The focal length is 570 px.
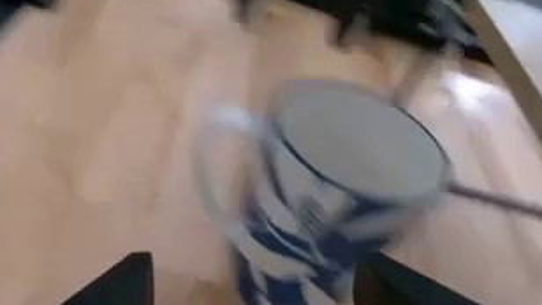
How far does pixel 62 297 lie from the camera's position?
10.74 inches

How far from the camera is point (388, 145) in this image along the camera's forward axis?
0.280 metres

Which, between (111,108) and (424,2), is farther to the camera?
(424,2)

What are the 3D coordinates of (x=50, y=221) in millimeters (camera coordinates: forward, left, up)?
(305, 122, -38)

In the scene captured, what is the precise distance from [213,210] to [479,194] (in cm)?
23.0

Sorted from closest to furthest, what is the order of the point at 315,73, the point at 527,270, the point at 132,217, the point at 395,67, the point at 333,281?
the point at 333,281, the point at 132,217, the point at 527,270, the point at 315,73, the point at 395,67

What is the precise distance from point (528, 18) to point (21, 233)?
1.023 ft

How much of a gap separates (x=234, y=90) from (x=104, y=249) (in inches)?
8.02

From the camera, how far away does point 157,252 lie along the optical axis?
1.033ft

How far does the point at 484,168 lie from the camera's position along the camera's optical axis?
19.88 inches

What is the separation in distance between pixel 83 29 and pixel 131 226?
21.6cm

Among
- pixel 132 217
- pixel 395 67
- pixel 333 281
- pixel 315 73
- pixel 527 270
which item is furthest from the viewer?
pixel 395 67

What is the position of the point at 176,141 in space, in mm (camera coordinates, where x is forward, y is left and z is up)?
(395, 66, 7)

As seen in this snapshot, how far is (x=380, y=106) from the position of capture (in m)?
0.296

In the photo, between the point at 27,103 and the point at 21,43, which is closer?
the point at 27,103

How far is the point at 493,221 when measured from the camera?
45.1 centimetres

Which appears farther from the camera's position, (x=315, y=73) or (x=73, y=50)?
(x=315, y=73)

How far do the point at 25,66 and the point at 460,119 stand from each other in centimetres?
38.8

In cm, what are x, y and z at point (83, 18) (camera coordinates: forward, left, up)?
(47.7, 15.9, 11.3)

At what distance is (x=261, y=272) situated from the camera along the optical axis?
28.7 cm

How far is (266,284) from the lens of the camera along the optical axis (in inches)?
11.35

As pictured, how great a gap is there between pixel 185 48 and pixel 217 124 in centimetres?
10.3

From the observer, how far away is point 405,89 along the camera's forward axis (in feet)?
1.872
